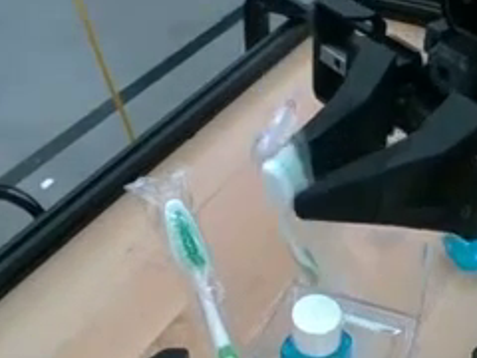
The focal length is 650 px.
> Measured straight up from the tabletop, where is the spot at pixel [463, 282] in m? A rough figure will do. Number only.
0.00
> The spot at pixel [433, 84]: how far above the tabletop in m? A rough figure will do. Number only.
0.17
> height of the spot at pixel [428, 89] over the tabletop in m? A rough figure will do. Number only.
0.17
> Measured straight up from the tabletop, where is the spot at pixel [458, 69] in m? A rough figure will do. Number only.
0.18
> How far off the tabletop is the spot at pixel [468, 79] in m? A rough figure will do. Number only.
0.18
